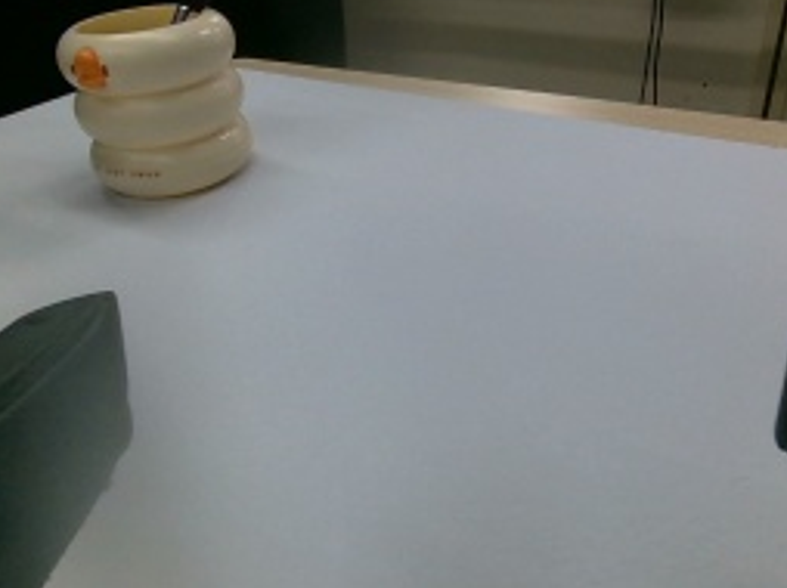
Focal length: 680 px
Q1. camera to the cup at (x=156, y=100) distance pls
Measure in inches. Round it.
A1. Roughly 15 in.

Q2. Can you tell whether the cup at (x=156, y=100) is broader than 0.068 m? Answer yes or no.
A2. Yes.

